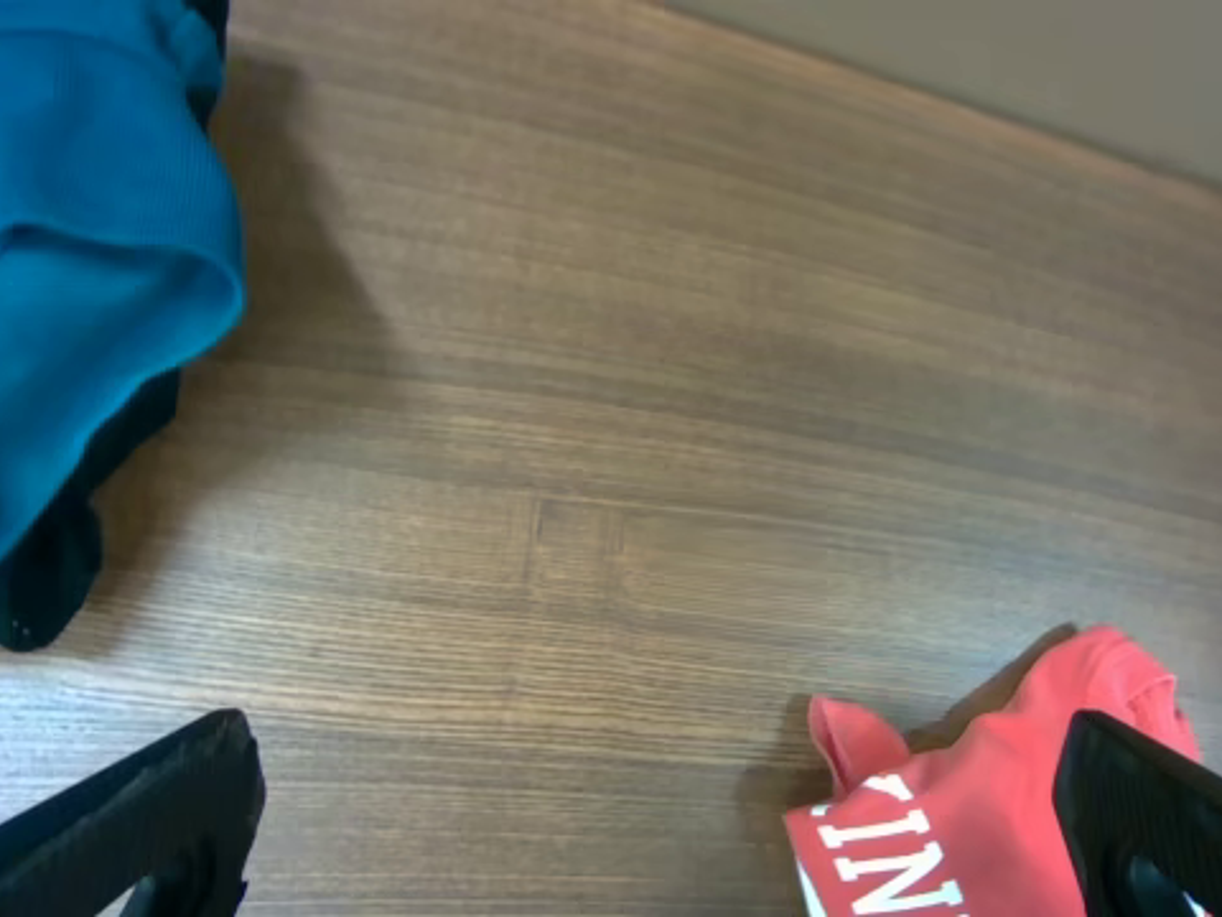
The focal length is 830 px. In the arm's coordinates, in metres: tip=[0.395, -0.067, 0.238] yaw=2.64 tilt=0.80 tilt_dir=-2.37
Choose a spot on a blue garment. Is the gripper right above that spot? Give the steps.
Blue garment: at (34, 154)
Where the gripper would land: (481, 727)
Offset right in the image ≈ -0.142 m
Offset up in the image ≈ 0.151 m
Image right, in the arm's axes = (cos(yaw), sin(yaw)) = (cos(2.64), sin(2.64)) = (-0.877, 0.481)
Image up, in the arm's axes = (-sin(yaw), cos(yaw)) = (-0.481, -0.877)
Move = offset right * image right + offset up * image up = -0.142 * (-0.877, 0.481) + 0.151 * (-0.481, -0.877) = (0.052, -0.201) m
Target = tip + move = (0.395, -0.067) + (0.052, -0.201) = (0.447, -0.268) m
Distance to move = sqrt(0.052^2 + (-0.201)^2) = 0.208 m
Lined up (within 0.02 m)? 0.208 >= 0.02, so no
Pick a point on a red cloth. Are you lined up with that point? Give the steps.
Red cloth: at (933, 839)
Where the gripper would land: (481, 727)
Offset right in the image ≈ 0.172 m
Offset up in the image ≈ -0.041 m
Image right, in the arm's axes = (cos(yaw), sin(yaw)) = (cos(2.64), sin(2.64)) = (-0.877, 0.481)
Image up, in the arm's axes = (-sin(yaw), cos(yaw)) = (-0.481, -0.877)
Move = offset right * image right + offset up * image up = 0.172 * (-0.877, 0.481) + (-0.041) * (-0.481, -0.877) = (-0.131, 0.119) m
Target = tip + move = (0.395, -0.067) + (-0.131, 0.119) = (0.264, 0.052) m
Distance to move = sqrt((-0.131)^2 + 0.119^2) = 0.177 m
Lined up (within 0.02 m)? 0.177 >= 0.02, so no
